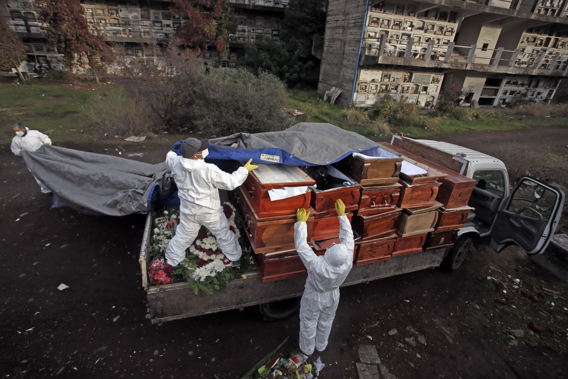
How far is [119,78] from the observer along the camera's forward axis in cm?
1034

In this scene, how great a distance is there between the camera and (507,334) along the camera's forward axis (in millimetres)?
4117

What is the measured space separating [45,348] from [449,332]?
5459mm

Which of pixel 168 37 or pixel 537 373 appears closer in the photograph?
pixel 537 373

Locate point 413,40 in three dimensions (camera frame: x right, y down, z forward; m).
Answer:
(7.26, -8.37, 15.37)

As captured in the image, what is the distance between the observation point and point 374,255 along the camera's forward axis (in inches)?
158

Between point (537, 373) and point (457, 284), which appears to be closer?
point (537, 373)

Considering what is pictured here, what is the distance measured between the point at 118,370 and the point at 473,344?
4720 millimetres

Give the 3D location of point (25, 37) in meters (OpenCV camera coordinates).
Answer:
(-18.88, -11.12, 19.95)

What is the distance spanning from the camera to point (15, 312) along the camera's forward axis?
380 centimetres

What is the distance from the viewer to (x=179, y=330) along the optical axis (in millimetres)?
3777

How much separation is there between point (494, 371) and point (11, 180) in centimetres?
1086

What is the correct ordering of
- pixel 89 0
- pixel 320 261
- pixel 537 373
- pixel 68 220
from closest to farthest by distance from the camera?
1. pixel 320 261
2. pixel 537 373
3. pixel 68 220
4. pixel 89 0

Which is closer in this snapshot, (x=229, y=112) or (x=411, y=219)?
(x=411, y=219)

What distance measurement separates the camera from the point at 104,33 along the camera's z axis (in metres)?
20.3

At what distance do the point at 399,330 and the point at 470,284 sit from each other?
204 centimetres

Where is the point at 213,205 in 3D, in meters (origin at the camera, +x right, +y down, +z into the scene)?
(-0.89, 0.21, 3.44)

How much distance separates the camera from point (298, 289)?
373 centimetres

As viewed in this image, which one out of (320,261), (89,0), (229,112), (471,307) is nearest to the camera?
(320,261)

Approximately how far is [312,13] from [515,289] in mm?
21765

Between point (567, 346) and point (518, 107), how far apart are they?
919 inches

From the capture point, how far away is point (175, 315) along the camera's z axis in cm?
317

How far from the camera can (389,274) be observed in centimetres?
435
